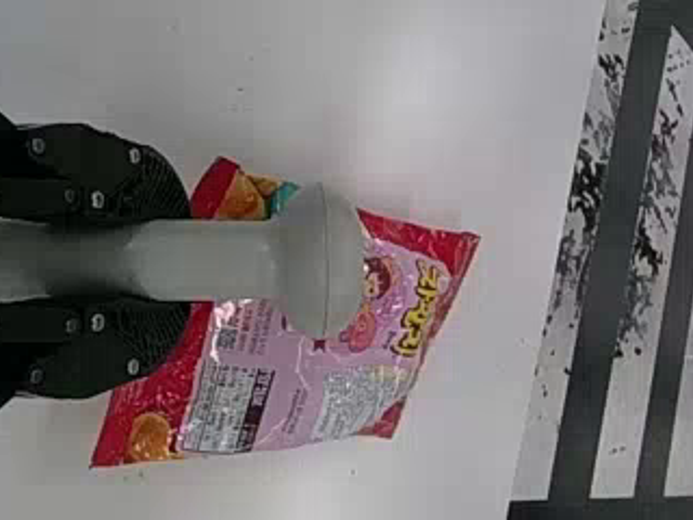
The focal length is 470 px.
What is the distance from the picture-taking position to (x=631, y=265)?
2173 millimetres

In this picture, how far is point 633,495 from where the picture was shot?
2.259 meters

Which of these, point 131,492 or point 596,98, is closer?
point 131,492

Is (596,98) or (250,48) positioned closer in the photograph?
(250,48)

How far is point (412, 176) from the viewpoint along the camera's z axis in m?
0.402

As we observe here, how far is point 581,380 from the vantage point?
1963mm

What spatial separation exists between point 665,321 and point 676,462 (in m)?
0.788

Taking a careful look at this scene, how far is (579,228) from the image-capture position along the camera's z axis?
1917 millimetres

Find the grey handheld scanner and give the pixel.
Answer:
(328, 258)

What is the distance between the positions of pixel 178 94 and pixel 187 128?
22 millimetres

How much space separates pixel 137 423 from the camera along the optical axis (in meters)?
0.251

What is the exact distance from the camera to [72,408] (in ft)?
0.865

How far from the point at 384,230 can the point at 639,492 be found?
8.793 ft

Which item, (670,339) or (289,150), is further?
(670,339)

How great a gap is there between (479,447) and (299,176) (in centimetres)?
31.9

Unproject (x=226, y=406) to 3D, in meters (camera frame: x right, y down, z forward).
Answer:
(-0.065, 0.079, 0.254)

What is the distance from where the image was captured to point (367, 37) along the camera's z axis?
0.372m

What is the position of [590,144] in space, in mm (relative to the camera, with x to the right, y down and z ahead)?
(1003, -479, 1943)
